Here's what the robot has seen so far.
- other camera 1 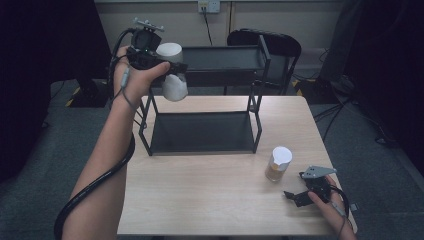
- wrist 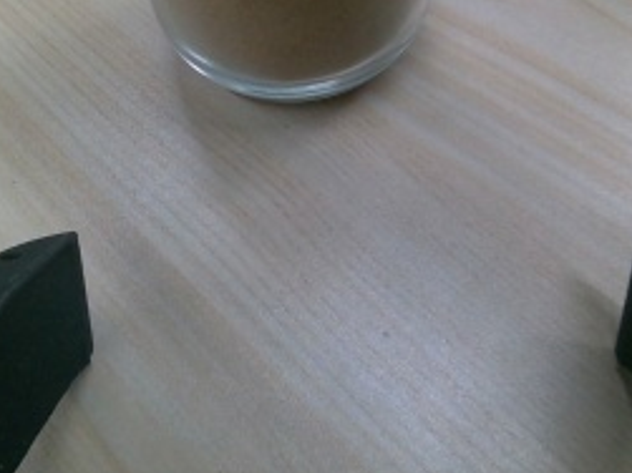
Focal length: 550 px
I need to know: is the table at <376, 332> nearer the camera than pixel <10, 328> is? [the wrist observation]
No
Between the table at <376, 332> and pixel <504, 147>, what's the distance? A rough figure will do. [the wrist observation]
0.07 meters
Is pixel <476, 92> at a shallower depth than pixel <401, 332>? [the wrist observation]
No
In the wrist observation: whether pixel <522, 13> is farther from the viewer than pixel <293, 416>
Yes
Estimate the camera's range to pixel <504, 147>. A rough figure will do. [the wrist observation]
0.16 meters
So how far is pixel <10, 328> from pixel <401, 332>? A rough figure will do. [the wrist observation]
0.09 meters
